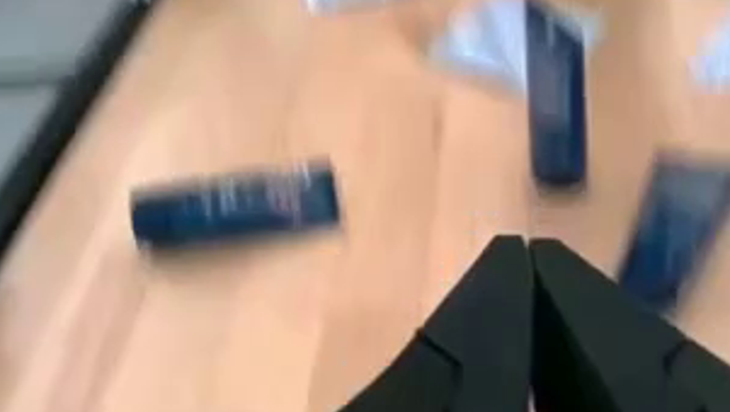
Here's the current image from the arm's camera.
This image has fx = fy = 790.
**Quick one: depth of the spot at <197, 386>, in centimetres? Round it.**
about 37 cm

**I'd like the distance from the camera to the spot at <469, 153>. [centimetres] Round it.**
about 43 cm

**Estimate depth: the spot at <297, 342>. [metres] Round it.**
about 0.37 m

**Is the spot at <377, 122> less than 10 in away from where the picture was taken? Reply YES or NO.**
NO

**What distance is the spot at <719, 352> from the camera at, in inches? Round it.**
about 13 in

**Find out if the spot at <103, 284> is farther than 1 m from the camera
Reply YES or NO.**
NO

